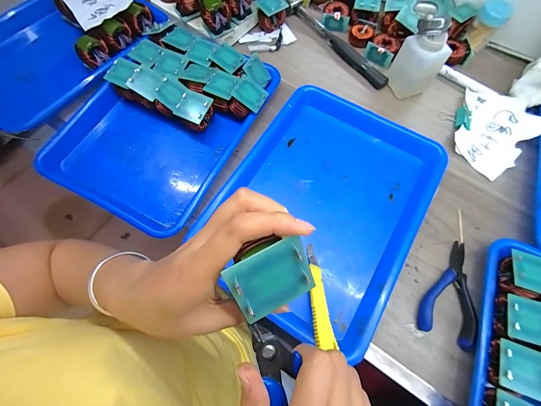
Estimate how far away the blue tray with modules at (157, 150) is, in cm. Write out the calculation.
Edges: (79, 109), (212, 183)
True size parallel to the image plane: about 23.8 cm
Size in pixels = sqrt((212 - 79)^2 + (183 - 109)^2) = 152 px
Focal length: about 260 px
Depth = focal length * true size / size in pixels = 260 * 23.8 / 152 = 40.7 cm
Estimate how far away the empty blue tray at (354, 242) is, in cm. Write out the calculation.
Edges: (301, 86), (354, 364)
True size parallel to the image plane: about 40.0 cm
Size in pixels = sqrt((354 - 301)^2 + (364 - 86)^2) = 283 px
Depth = focal length * true size / size in pixels = 260 * 40.0 / 283 = 36.7 cm
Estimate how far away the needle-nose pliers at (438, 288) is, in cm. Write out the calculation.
Edges: (463, 243), (463, 350)
True size parallel to the image plane: about 13.5 cm
Size in pixels = 350 - 243 = 107 px
Depth = focal length * true size / size in pixels = 260 * 13.5 / 107 = 32.8 cm
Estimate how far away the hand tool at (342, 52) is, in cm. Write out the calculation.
Edges: (296, 8), (384, 86)
True size parallel to the image plane: about 21.7 cm
Size in pixels = sqrt((384 - 296)^2 + (86 - 8)^2) = 118 px
Depth = focal length * true size / size in pixels = 260 * 21.7 / 118 = 47.8 cm
